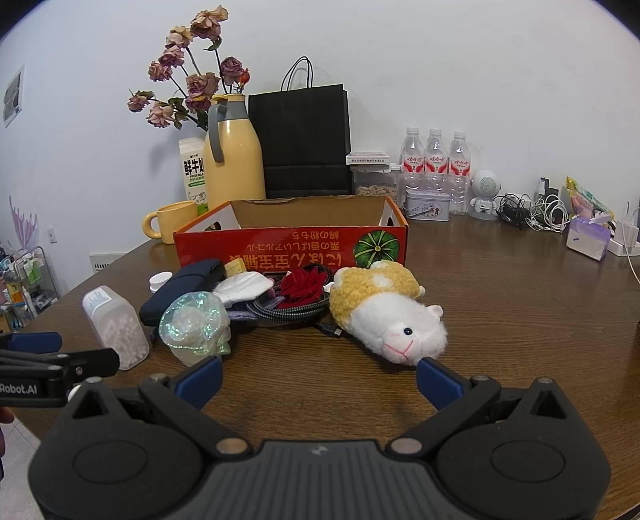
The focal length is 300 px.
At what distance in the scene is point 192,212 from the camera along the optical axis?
1.942 feet

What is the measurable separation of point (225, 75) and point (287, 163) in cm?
27.8

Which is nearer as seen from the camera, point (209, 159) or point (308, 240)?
point (308, 240)

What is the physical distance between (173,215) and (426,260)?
1.648ft

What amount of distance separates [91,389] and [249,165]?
61.0 cm

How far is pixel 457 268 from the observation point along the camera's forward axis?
419 mm

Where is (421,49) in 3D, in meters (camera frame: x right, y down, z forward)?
(0.272, -0.641, 0.572)

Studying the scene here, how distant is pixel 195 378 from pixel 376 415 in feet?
0.460

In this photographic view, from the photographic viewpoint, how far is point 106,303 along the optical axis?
226 mm

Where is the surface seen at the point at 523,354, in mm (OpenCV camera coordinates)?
(199, 64, 236)

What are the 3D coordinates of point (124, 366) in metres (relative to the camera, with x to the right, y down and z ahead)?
(-0.188, 0.075, 0.235)

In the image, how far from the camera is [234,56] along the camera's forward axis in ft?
2.165

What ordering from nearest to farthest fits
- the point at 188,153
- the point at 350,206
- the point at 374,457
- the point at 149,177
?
the point at 374,457 < the point at 350,206 < the point at 188,153 < the point at 149,177

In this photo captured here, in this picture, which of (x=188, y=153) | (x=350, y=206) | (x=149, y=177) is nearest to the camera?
(x=350, y=206)

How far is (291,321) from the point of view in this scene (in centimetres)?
28.2

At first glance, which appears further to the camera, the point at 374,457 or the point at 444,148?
the point at 444,148

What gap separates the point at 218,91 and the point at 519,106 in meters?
0.824

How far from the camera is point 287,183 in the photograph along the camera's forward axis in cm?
71.4

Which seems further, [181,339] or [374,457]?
[181,339]

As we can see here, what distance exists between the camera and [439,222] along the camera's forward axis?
2.128ft

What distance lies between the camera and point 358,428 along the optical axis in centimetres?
18.9

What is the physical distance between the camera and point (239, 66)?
53.0 centimetres

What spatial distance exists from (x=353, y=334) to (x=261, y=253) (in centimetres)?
19.1
